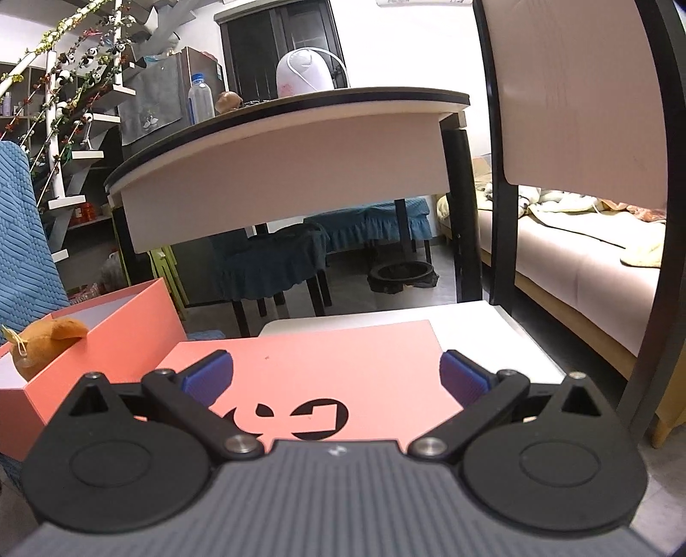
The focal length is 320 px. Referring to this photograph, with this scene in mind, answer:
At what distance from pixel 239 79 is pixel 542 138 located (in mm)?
2521

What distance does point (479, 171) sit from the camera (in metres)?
1.82

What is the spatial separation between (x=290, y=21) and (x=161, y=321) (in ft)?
8.64

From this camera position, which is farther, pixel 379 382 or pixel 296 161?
pixel 296 161

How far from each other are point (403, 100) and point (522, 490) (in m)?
0.53

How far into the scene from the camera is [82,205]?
5.816ft

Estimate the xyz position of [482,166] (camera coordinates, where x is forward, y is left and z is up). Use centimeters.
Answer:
(183.3, -95.5, 71.7)

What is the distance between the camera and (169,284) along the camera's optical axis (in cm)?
173.5

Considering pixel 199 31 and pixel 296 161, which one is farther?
pixel 199 31

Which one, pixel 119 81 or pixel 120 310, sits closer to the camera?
pixel 120 310

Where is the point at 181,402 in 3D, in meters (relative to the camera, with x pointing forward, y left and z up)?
(0.072, 0.040, -0.033)

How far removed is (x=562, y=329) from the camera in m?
0.82

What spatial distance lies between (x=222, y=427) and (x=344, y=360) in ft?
0.84

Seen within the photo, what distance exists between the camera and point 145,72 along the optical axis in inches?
59.27

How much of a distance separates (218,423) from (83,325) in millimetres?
281

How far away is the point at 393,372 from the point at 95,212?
8.566 feet

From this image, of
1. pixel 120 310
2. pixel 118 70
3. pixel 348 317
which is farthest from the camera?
pixel 118 70

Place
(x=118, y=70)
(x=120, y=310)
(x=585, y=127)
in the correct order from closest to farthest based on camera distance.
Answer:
(x=585, y=127)
(x=120, y=310)
(x=118, y=70)

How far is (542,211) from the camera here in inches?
37.37

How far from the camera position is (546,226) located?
2.820ft

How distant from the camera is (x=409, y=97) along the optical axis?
1.480 ft

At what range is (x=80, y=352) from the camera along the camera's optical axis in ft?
0.76

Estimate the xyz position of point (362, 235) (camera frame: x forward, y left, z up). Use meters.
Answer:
(1.888, -0.164, 0.249)
